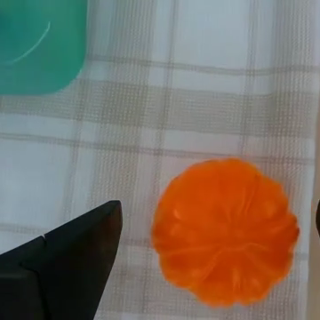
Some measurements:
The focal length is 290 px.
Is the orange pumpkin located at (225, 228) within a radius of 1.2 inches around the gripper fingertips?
Yep.
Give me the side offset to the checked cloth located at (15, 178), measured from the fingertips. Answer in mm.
84 millimeters to the left.
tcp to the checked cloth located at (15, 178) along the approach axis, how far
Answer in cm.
1.7 centimeters.
